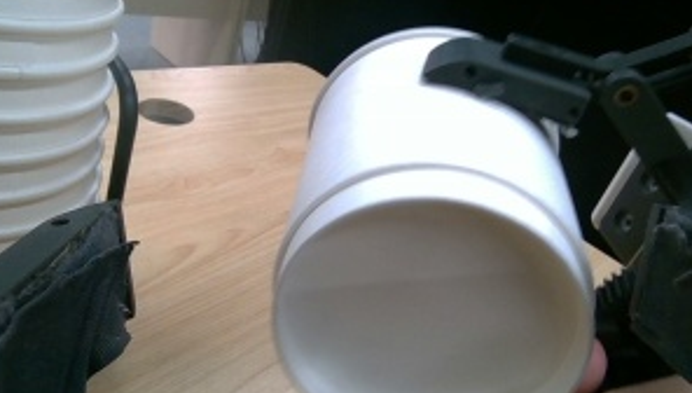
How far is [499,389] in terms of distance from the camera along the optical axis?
97 millimetres

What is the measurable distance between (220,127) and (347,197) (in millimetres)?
386

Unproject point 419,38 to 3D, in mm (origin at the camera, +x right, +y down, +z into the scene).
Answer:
(20, -44, 143)

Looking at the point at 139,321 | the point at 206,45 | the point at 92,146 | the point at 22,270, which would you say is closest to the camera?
the point at 22,270

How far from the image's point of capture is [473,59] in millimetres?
120

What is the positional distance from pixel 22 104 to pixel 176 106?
330mm

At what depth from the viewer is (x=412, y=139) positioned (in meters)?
0.10

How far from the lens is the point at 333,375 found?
99mm

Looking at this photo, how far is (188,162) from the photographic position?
38.8 centimetres

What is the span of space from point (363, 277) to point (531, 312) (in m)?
0.03

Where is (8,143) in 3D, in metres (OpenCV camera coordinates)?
(-0.101, -0.016, 0.147)

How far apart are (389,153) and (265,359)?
0.19 metres

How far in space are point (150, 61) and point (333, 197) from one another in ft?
7.67

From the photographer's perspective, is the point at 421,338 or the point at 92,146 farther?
the point at 92,146

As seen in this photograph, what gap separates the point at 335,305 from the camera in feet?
0.31

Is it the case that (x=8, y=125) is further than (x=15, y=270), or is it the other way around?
(x=8, y=125)

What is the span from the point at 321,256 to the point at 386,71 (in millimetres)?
61

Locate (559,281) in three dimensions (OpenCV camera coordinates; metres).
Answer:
(0.037, 0.015, 0.089)

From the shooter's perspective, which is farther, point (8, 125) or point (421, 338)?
point (8, 125)

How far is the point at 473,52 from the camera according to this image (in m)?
0.12

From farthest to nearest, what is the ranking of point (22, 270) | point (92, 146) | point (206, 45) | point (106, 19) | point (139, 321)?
point (206, 45) → point (139, 321) → point (92, 146) → point (106, 19) → point (22, 270)

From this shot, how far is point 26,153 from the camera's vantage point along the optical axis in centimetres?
15.2

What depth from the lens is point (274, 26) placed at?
1650mm
